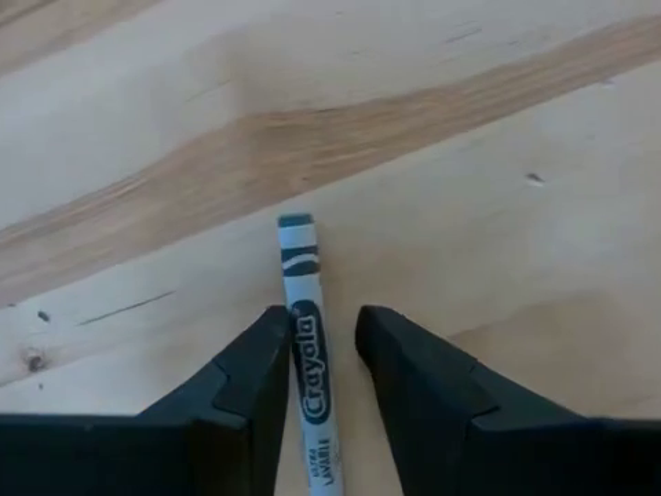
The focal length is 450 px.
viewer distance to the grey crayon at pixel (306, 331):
9.4 cm
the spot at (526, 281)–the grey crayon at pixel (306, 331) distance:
4.6 cm
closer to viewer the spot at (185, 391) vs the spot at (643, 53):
The spot at (185, 391)
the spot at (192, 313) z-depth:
10.0 cm
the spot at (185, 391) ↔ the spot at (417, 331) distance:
4.7 cm
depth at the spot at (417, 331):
9.0 cm
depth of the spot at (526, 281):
9.3 cm
